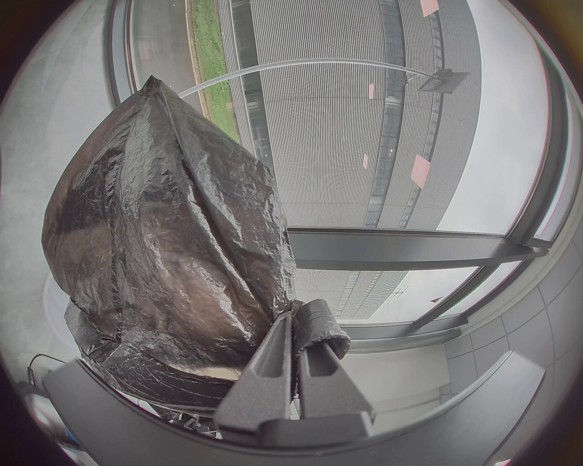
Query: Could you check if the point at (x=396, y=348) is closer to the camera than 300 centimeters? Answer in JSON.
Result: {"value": true}
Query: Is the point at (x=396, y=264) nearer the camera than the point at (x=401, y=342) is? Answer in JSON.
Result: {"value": true}
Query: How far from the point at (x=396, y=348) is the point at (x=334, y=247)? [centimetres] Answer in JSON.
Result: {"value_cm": 216.0}
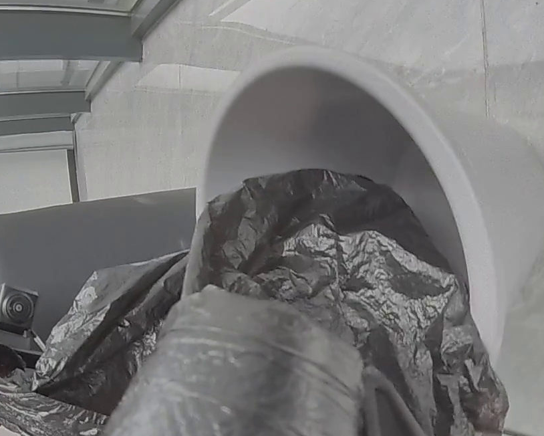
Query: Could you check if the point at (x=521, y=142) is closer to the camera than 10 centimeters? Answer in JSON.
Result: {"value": false}
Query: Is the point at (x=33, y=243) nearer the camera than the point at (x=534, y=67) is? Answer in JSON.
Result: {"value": false}
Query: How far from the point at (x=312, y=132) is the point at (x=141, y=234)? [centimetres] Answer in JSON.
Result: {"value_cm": 35.6}
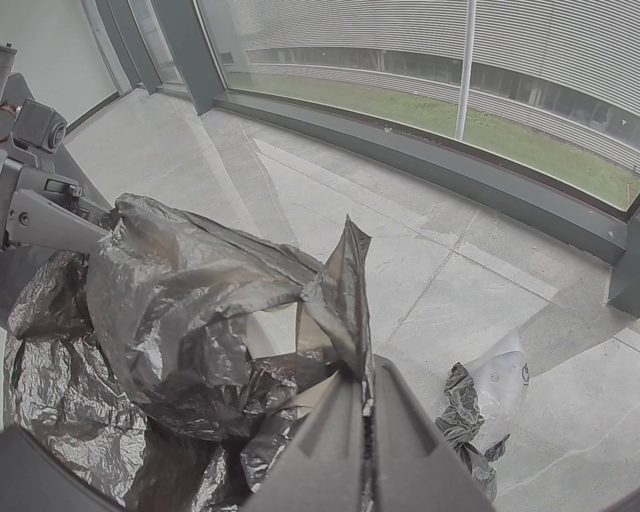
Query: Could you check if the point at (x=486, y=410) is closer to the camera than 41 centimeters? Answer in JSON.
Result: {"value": true}
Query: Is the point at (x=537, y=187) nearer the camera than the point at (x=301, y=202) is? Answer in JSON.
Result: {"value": true}
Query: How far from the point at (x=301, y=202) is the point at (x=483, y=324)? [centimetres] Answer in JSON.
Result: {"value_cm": 37.9}
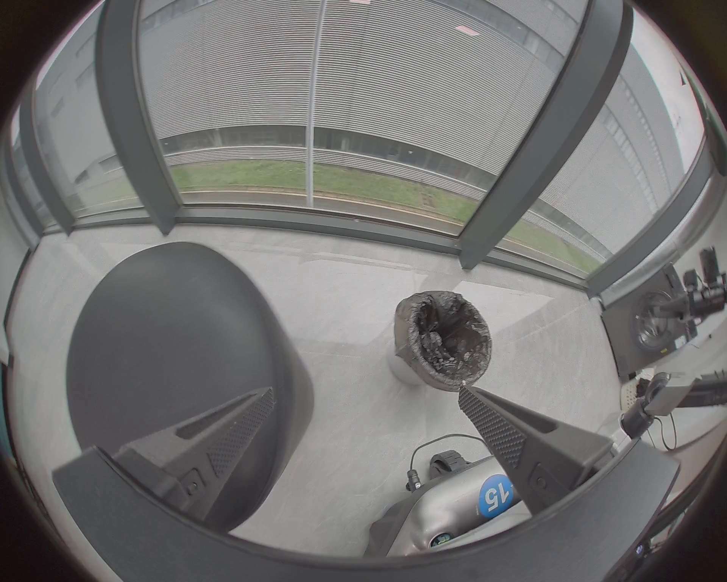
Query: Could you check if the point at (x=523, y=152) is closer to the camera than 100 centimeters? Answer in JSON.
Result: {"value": true}
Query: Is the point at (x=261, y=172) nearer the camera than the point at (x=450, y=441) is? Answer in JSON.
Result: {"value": false}
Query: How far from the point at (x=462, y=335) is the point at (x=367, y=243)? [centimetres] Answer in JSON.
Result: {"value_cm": 53.1}
